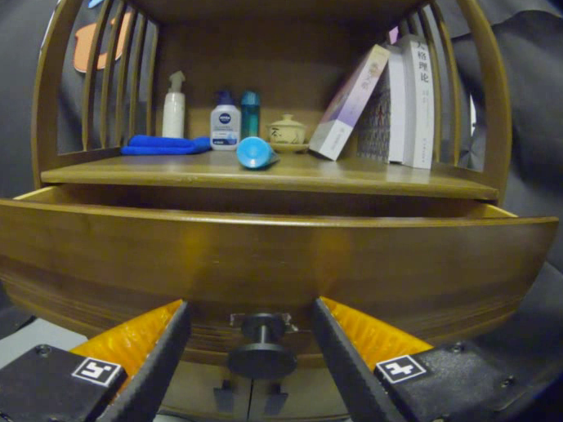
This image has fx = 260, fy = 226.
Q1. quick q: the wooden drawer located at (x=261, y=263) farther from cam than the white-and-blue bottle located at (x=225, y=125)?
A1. No

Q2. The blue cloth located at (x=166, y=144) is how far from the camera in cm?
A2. Maybe 39.9 cm.

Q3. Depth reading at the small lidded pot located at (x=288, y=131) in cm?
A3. About 46.3 cm.

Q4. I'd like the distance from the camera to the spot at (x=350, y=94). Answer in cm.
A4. Roughly 36.2 cm from the viewpoint.

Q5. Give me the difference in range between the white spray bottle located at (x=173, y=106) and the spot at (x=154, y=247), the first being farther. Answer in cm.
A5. 33.4 cm farther.

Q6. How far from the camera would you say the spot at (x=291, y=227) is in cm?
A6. Maybe 13.0 cm.

